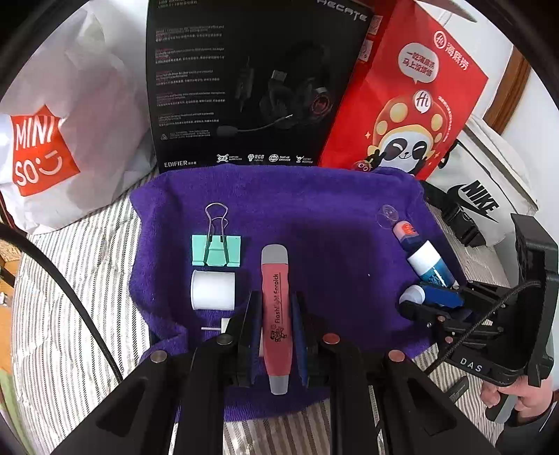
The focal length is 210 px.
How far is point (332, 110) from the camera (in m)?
0.207
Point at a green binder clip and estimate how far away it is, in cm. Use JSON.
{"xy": [216, 250], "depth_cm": 17.3}
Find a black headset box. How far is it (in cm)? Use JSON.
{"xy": [244, 87], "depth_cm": 16.7}
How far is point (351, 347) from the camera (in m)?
0.073
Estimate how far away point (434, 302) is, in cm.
17.1
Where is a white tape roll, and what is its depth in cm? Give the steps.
Position in the image: (213, 290)
Edge pixels: (212, 310), (213, 271)
Size in pixels = √((213 − 212)² + (310 − 271)²) = 39 px
True size ≈ 2.8 cm
Depth = focal length × true size ÷ size in pixels = 210 × 2.8 ÷ 39 = 15.1 cm
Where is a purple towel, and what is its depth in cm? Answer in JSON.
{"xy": [314, 209], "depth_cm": 23.6}
